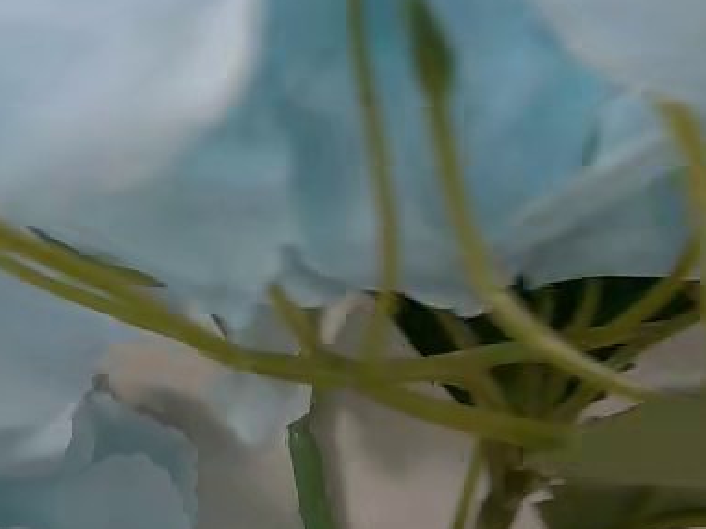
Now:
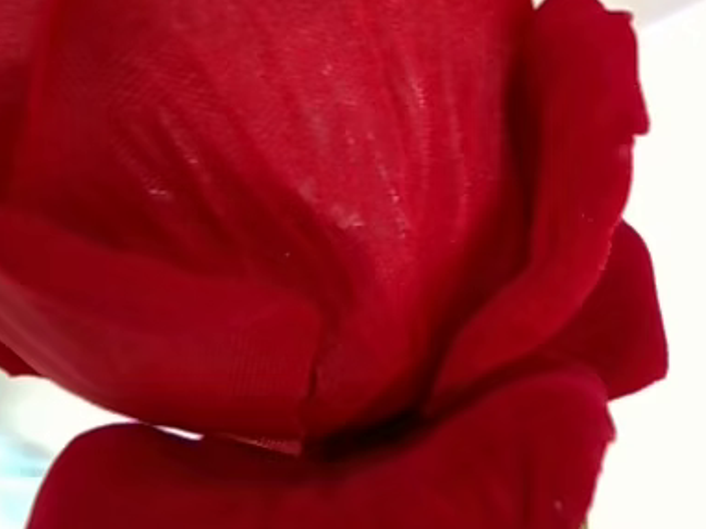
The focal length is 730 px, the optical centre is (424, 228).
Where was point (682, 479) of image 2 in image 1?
out of view
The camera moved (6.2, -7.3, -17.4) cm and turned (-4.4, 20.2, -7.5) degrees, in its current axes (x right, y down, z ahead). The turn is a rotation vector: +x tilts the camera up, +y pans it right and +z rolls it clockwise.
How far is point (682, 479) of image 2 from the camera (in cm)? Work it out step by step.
Same point in image 1: out of view, so can't triangulate
Depth ≈ 30.6 cm
